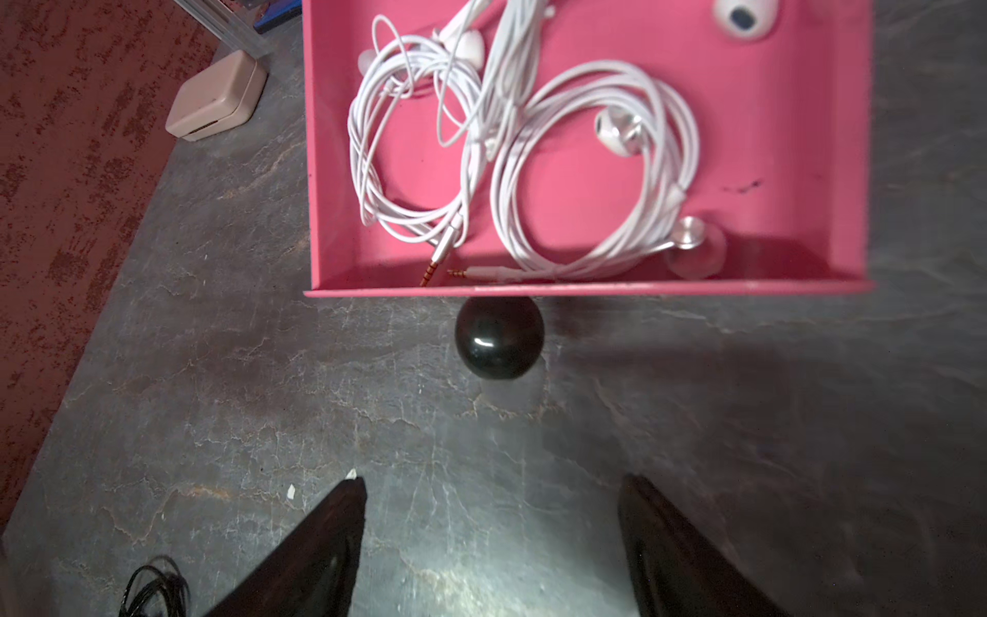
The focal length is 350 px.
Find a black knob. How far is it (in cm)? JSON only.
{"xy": [498, 324], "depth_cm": 11.0}
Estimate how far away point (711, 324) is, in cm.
12.5
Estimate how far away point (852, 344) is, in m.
0.106
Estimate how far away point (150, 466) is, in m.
0.285
